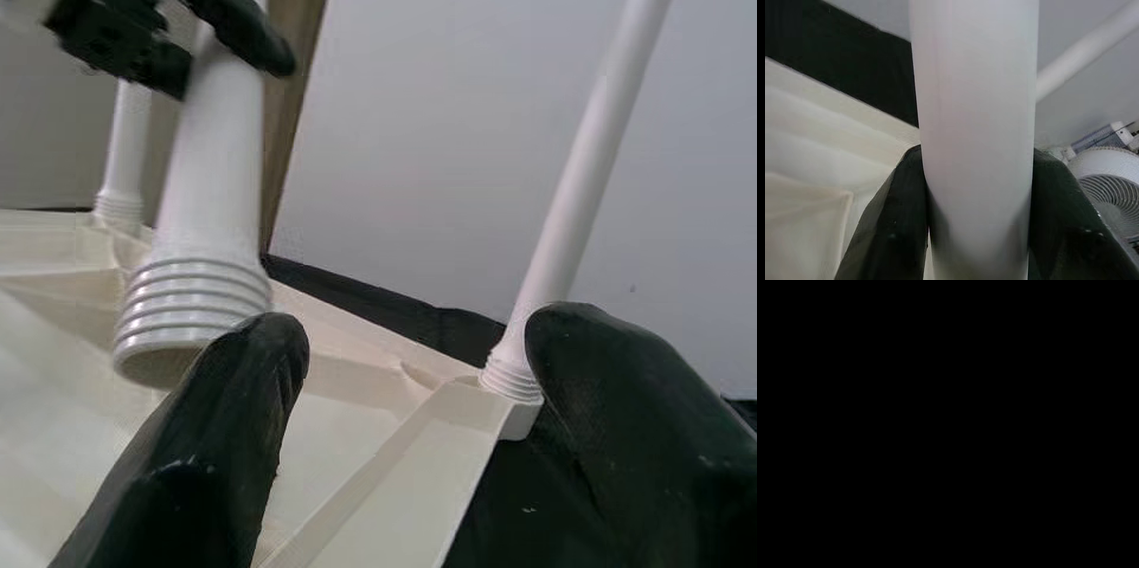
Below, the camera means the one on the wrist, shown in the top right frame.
The camera sees the leg at (x=975, y=146) at a depth of 6.0 cm.
Looking through the camera, the spot at pixel (x=998, y=270) is about 7.0 cm away.
The spot at pixel (x=975, y=117) appears at a camera distance of 5.9 cm.
From where the picture was taken, the spot at pixel (x=1061, y=179) is about 6.5 cm away.
The distance separating the leg at (x=975, y=146) and the spot at pixel (x=983, y=165) is roughly 0.5 cm.
The spot at pixel (x=1003, y=210) is at a depth of 6.4 cm.
